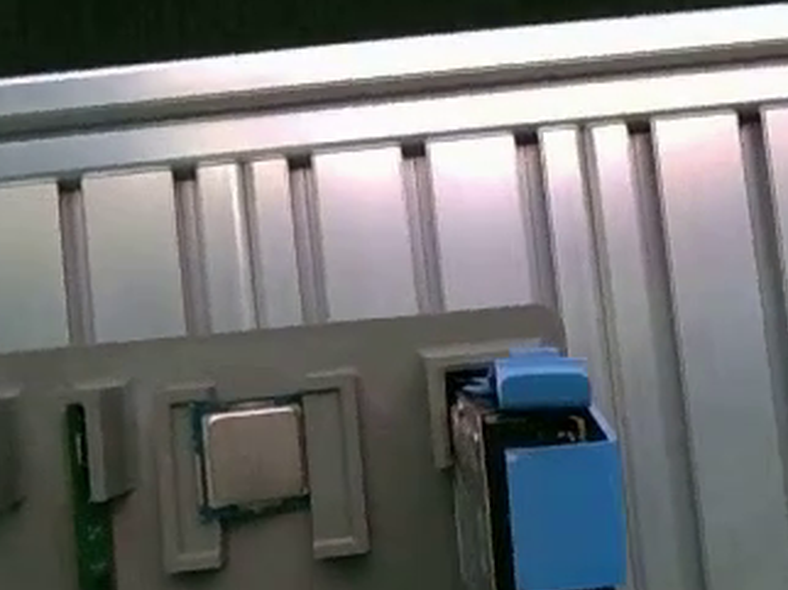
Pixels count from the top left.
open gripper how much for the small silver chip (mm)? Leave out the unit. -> 32
